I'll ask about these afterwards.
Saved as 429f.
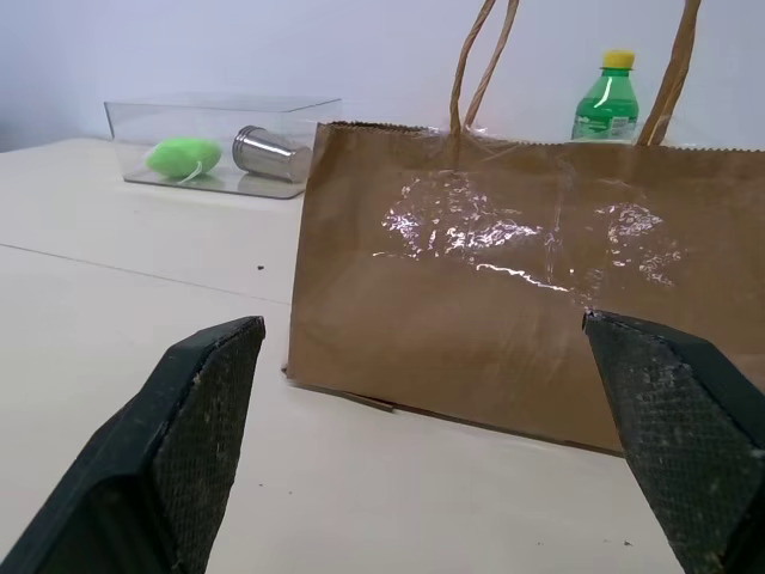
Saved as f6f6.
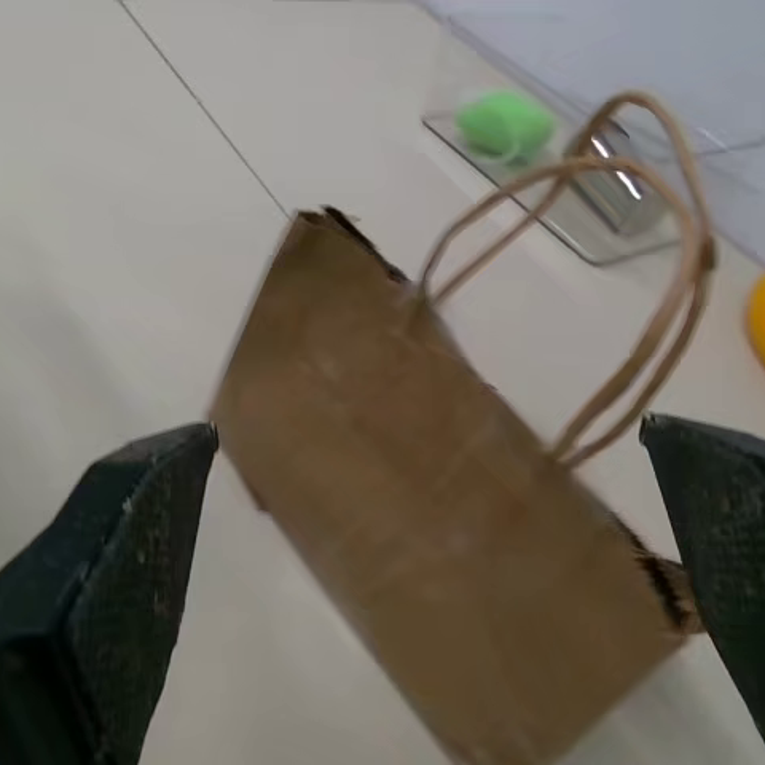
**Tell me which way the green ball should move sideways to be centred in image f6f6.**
left

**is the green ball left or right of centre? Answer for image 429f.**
left

